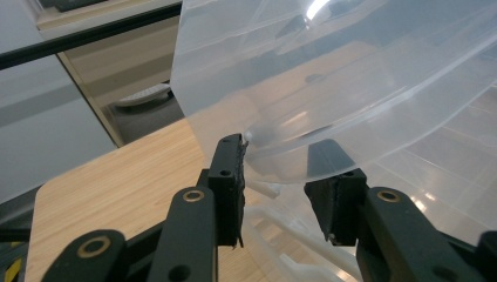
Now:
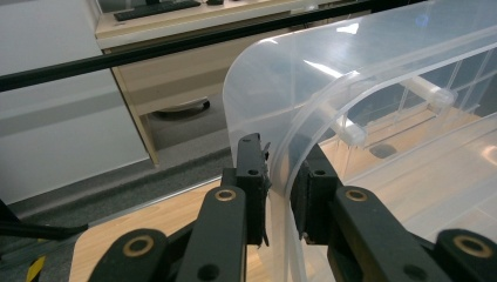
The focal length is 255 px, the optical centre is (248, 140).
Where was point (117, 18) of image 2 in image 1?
[59, 9]
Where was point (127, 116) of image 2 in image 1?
[87, 110]
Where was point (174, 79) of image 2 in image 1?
[129, 66]
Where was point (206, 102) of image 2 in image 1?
[170, 91]
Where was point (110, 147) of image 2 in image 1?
[75, 143]
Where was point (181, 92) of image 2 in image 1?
[139, 78]
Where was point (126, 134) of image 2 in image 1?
[89, 128]
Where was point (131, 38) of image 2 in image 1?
[77, 26]
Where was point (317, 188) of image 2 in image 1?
on the gripper
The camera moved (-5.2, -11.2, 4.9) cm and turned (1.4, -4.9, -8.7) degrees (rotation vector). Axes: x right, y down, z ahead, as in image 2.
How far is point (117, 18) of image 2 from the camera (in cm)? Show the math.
Match in image 1: (59, 9)
Lens distortion: small
Corrected for the turn = (59, 9) rotated by (-1.4, 4.9, 8.7) degrees = (112, 0)
Shift in y = 0 - 18 = -18 px
Pixels from centre = 0 - 140 = -140 px
Depth = (focal length × move down - pixels from centre × move ahead) / shift = (255 × (-11.2) - (-140) × 4.9) / (-18) = (-2856 - (-686)) / (-18) = -2170 / (-18) = 120.6 cm
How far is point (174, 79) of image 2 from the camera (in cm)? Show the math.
Match in image 1: (129, 66)
Lens distortion: small
Corrected for the turn = (129, 66) rotated by (-1.4, 4.9, 8.7) degrees = (167, 60)
Shift in y = 60 - 79 = -19 px
Pixels from centre = 60 - 140 = -80 px
Depth = (focal length × move down - pixels from centre × move ahead) / shift = (255 × (-11.2) - (-80) × 4.9) / (-19) = (-2856 - (-392)) / (-19) = -2464 / (-19) = 129.7 cm
